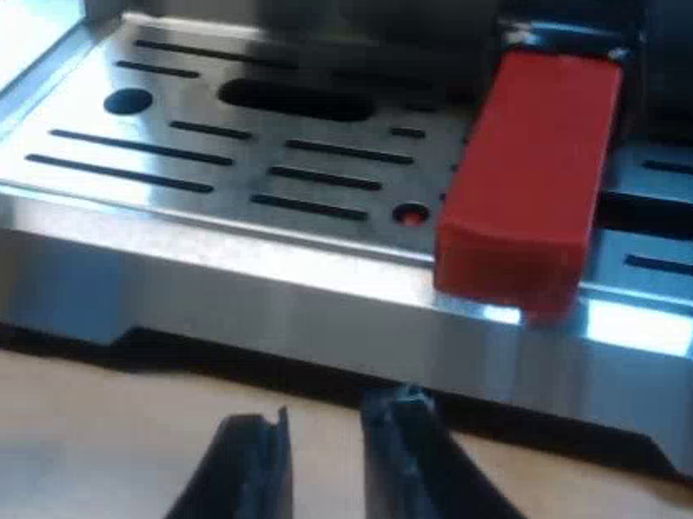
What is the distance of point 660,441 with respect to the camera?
27.2 cm

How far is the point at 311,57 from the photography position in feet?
1.223

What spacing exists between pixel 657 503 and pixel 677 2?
159 millimetres

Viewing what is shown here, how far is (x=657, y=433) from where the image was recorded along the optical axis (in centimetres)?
27.0

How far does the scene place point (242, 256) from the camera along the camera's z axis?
0.290m

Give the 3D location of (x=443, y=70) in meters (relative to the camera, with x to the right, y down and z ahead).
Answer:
(0.034, -0.067, 0.362)

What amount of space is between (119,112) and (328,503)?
0.514 ft

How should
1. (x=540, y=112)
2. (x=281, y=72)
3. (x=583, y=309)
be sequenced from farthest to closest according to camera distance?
1. (x=281, y=72)
2. (x=583, y=309)
3. (x=540, y=112)

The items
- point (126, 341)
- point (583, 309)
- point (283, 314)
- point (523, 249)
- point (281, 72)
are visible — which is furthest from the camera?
point (281, 72)

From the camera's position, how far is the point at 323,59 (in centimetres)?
37.1

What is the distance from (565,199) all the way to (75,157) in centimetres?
21.6

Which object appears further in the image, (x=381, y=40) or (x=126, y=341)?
(x=381, y=40)

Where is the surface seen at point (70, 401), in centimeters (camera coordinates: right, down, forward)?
(-8.7, 4.5, 31.9)

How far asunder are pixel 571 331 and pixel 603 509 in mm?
55

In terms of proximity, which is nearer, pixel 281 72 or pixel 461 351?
pixel 461 351

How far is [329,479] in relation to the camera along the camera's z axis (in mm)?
294

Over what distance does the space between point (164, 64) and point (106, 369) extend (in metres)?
0.115

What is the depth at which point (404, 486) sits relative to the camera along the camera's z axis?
0.297ft

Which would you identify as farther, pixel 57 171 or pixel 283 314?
pixel 57 171

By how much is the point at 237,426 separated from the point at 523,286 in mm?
54

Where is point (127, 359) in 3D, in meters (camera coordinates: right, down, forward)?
(-0.072, 0.033, 0.333)

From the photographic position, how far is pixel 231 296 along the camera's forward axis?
0.956ft

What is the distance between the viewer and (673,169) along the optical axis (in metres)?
0.314
